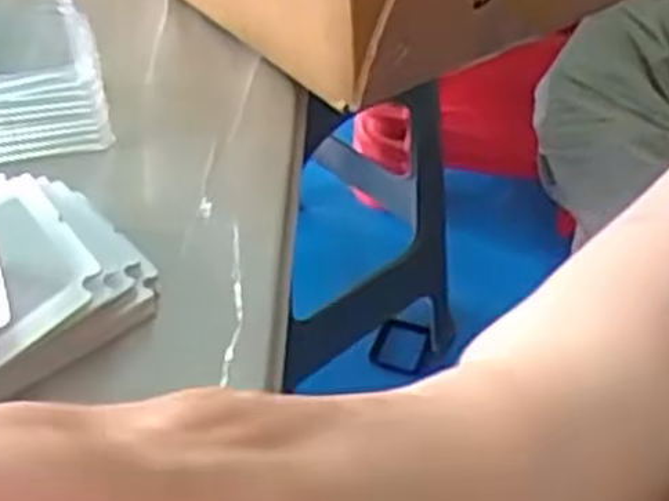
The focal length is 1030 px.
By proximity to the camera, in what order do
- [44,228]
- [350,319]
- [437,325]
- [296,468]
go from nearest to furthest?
[296,468]
[44,228]
[350,319]
[437,325]

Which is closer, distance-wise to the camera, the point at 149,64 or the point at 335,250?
the point at 149,64

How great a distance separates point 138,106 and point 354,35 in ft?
0.305

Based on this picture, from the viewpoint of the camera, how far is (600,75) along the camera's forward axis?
1152 millimetres

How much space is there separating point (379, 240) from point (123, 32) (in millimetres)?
935

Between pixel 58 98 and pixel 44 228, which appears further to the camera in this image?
pixel 58 98

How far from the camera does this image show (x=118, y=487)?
133 millimetres

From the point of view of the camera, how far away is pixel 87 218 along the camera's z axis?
339 millimetres

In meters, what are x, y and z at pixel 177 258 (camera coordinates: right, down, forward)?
(-0.056, 0.003, 0.364)

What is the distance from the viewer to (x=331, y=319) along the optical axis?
114.5 centimetres

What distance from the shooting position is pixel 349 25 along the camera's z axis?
392 millimetres

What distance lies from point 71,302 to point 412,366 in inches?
42.63

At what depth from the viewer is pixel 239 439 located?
149mm

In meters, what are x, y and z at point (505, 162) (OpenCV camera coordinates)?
(0.229, -0.119, 1.402)

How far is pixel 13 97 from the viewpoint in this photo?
1.247 feet

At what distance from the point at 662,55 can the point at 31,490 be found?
121.3 centimetres

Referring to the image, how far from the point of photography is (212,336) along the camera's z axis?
1.218ft

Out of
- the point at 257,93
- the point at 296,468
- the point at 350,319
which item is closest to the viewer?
the point at 296,468

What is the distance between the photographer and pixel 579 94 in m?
1.145

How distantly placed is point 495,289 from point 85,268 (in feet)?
3.756

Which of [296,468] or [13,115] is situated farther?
[13,115]

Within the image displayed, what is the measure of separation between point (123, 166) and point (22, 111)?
0.139ft

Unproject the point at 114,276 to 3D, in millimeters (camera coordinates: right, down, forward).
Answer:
(-68, 8, 313)
